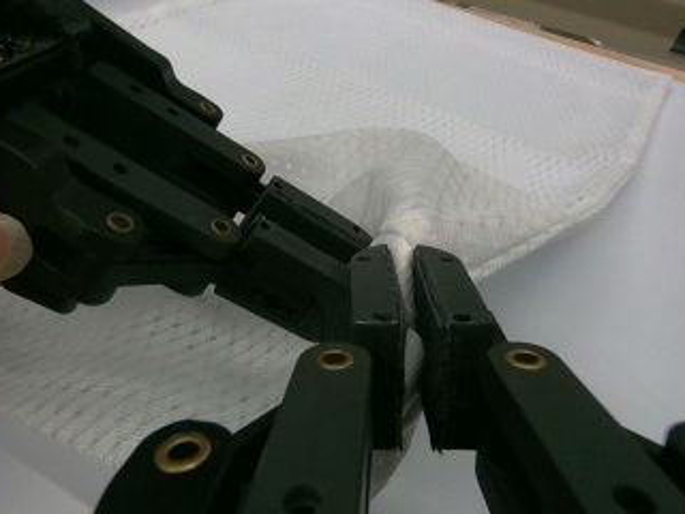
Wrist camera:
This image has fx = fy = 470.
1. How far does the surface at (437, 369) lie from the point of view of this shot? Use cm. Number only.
7.5
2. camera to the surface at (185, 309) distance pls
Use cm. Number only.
18.3
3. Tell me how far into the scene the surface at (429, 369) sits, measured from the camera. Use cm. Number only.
8.0
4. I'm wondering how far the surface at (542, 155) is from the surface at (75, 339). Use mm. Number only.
262
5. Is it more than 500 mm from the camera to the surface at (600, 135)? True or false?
false
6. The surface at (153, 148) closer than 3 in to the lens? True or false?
false
